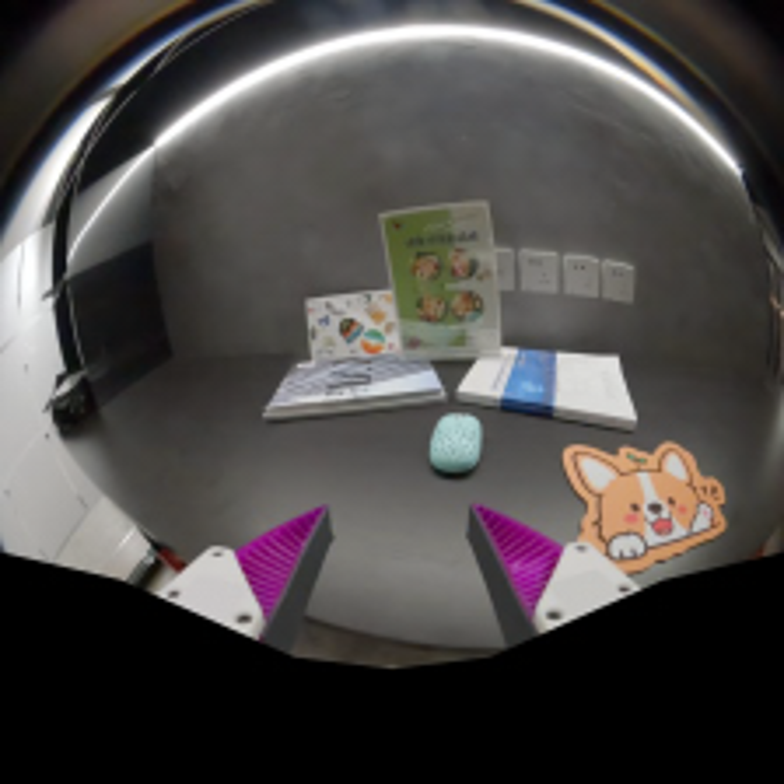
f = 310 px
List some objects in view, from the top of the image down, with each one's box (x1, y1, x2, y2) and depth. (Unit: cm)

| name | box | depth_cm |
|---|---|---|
| green menu sign | [382, 203, 500, 360] | 54.1 |
| white wall socket | [518, 248, 560, 294] | 56.2 |
| white wall socket | [497, 248, 514, 290] | 56.9 |
| white wall socket | [564, 256, 598, 298] | 53.7 |
| white wall socket | [602, 259, 634, 304] | 50.9 |
| white patterned card | [304, 290, 399, 360] | 68.2 |
| blue and white book | [455, 346, 637, 430] | 48.6 |
| blue and white book | [262, 354, 444, 420] | 55.8 |
| teal computer mouse | [430, 413, 483, 472] | 33.4 |

